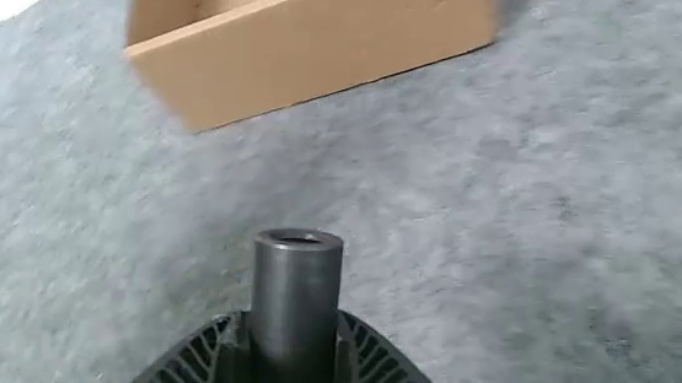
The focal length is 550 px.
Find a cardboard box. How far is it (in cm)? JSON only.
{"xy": [242, 32], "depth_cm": 27.6}
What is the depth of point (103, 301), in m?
0.304
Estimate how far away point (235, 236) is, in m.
0.293
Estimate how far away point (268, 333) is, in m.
0.116
